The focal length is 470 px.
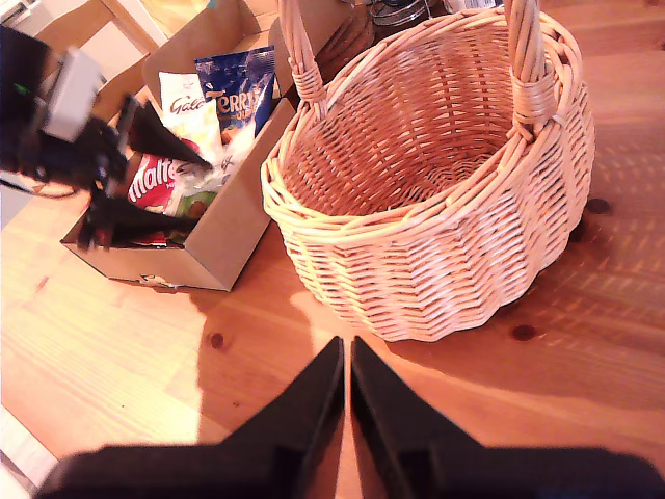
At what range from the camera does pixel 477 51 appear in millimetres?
343

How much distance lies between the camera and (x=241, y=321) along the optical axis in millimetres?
408

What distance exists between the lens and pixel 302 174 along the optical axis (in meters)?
0.33

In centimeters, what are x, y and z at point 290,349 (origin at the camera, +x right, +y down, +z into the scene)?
(-3.9, 7.6, 36.6)

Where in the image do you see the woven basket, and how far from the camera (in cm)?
(448, 251), 24.3 cm

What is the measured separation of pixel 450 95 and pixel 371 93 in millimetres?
65

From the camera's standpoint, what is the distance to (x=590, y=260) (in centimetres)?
30.6

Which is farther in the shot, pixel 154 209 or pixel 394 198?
pixel 154 209

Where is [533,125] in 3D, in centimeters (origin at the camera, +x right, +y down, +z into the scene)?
(9.4, -6.2, 23.0)

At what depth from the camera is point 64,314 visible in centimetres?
53.7

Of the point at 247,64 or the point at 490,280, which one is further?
the point at 247,64

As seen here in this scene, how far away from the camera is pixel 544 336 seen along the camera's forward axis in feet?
0.94

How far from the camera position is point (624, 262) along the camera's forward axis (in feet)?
0.97

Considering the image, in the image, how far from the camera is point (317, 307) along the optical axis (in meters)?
0.38

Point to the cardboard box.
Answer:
[223,229]

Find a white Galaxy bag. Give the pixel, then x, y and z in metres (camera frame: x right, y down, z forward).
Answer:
(187, 109), at (-0.174, -0.163, 0.540)

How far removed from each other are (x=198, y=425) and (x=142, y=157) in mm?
325

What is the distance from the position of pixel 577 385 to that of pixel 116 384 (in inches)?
14.73

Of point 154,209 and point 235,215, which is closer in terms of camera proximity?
point 235,215

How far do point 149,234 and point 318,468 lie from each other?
1.325ft
